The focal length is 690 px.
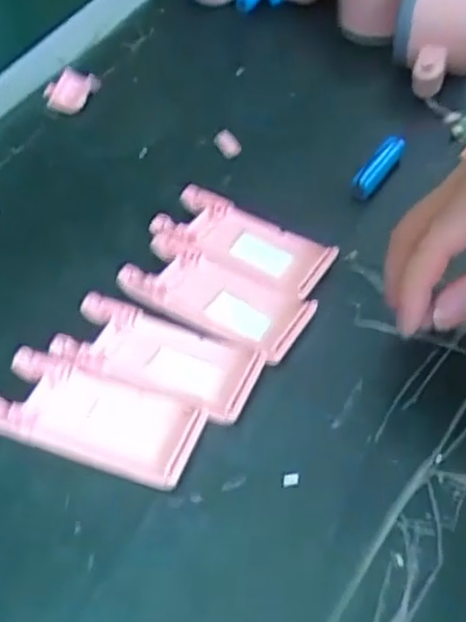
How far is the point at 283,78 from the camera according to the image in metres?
0.50

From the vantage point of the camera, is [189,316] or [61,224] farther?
[61,224]

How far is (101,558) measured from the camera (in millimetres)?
298

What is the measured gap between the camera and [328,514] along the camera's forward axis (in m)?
0.30

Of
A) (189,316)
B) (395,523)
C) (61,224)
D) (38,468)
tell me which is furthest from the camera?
(61,224)

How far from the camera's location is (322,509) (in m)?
0.30

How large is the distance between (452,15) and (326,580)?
381 mm

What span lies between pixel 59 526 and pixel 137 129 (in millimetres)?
282

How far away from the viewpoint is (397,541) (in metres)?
0.29

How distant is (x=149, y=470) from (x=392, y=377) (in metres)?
0.12

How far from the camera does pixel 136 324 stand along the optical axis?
370 millimetres

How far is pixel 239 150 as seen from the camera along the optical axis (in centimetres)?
45.7

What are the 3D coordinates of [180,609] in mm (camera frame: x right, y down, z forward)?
(-21, 119, 282)

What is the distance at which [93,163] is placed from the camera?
0.47 meters

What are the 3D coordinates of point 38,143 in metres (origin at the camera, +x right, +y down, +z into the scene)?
(-0.130, -0.113, 0.474)

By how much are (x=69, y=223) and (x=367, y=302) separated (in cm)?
19.5

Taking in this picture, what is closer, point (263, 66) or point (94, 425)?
point (94, 425)

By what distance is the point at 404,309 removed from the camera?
291 mm

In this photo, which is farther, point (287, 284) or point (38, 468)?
point (287, 284)

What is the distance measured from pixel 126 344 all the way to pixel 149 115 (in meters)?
0.20

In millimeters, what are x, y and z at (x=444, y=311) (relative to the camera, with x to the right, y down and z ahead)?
(88, 0, 280)

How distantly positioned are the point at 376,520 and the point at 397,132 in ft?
0.83

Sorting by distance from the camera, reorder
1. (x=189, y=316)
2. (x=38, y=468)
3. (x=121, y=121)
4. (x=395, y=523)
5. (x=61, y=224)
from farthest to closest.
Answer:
(x=121, y=121) > (x=61, y=224) > (x=189, y=316) > (x=38, y=468) > (x=395, y=523)
